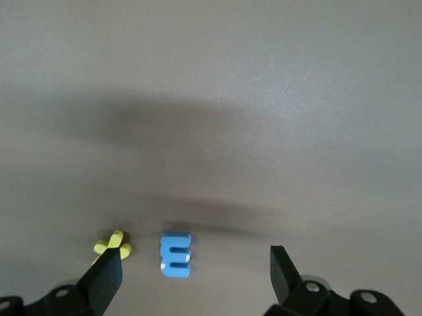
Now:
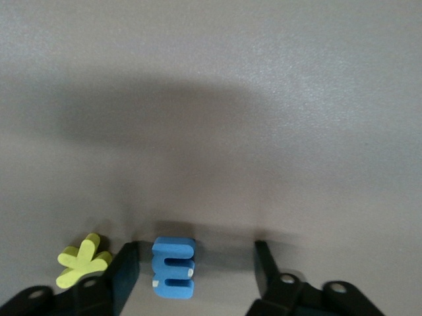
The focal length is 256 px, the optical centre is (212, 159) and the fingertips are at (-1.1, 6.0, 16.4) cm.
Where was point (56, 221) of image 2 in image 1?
[91, 222]
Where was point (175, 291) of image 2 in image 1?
[176, 272]
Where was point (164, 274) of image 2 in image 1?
[169, 259]
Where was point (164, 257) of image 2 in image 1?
[169, 246]
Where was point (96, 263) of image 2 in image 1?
[121, 251]
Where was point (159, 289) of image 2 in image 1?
[165, 270]
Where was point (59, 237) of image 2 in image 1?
[94, 233]
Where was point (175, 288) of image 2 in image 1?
[176, 269]
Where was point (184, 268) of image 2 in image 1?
[183, 254]
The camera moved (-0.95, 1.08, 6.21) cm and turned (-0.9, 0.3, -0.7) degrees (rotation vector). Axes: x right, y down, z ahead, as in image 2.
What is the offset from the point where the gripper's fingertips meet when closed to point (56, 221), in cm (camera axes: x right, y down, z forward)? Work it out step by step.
In image 1: (91, 222)
Lens distortion: small
Corrected for the turn = (91, 222) rotated by (0.9, -0.3, 0.7) degrees = (89, 216)
Parallax in x = 89 − 56 = 33 px
Pixels from centre = 89 − 212 = -123 px
Depth = (focal length × move right − pixels from centre × move ahead) / parallax = (256 × (-0.95) − (-123) × 6.21) / 33 = (-243.2 − (-763.83)) / 33 = 520.63 / 33 = 15.8 cm
Right of the camera ≈ -9.8 cm
Down from the camera ≈ 3.9 cm
From the fingertips = (right, down, depth) − fingertips = (-9.8, 3.9, 15.8) − (-1.1, 6.0, 16.4) = (-8.7, -2.1, -0.6) cm
Between the fingers? no
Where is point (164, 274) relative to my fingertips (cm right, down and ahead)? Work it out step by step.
In image 1: (169, 259)
Lens distortion: small
Corrected for the turn = (169, 259) rotated by (0.9, -0.3, 0.7) degrees = (167, 254)
Parallax in y = 254 − 274 = -20 px
Pixels from centre = 254 − 159 = 95 px
Depth = (focal length × move down − pixels from centre × move ahead) / parallax = (256 × 1.08 − 95 × 6.21) / (-20) = (276.48 − 589.95) / (-20) = -313.47 / (-20) = 15.7 cm
Right of the camera ≈ -3.0 cm
Down from the camera ≈ 7.2 cm
From the fingertips = (right, down, depth) − fingertips = (-3.0, 7.2, 15.7) − (-1.1, 6.0, 16.4) = (-1.9, 1.2, -0.7) cm
Between the fingers? maybe
